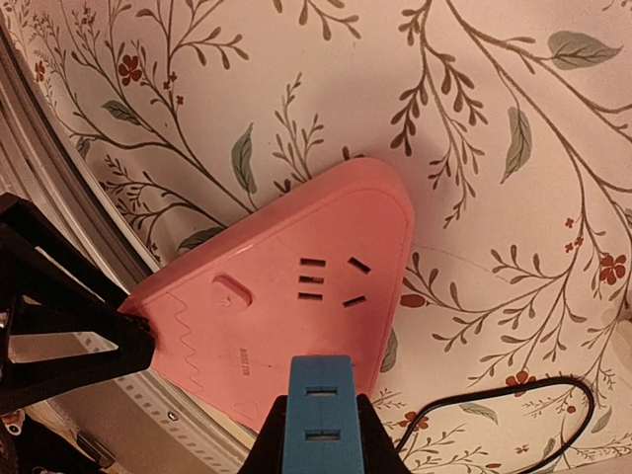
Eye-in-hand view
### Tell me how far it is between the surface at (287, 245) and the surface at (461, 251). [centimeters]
around 6.8 centimeters

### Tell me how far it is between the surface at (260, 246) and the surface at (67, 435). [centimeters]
around 88.4 centimeters

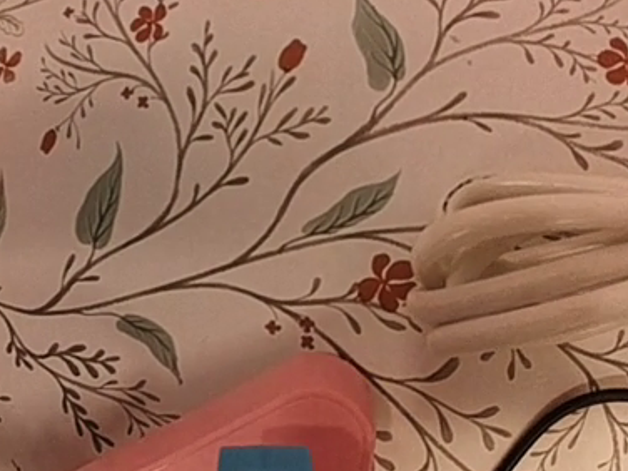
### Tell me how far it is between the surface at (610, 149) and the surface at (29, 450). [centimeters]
around 20.9 centimeters

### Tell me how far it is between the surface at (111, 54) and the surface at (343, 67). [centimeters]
around 7.2 centimeters

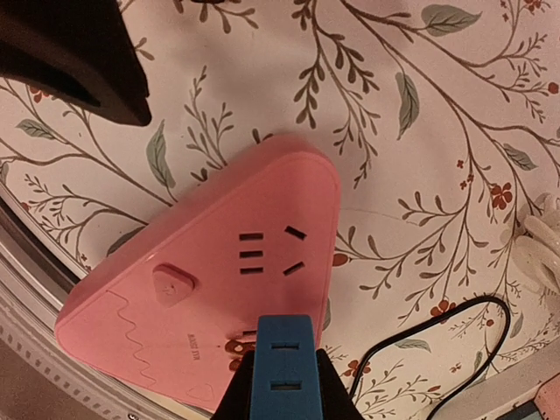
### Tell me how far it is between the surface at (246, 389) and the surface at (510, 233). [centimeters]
around 15.2 centimeters

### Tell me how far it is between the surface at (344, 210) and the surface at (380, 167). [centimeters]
around 2.4 centimeters

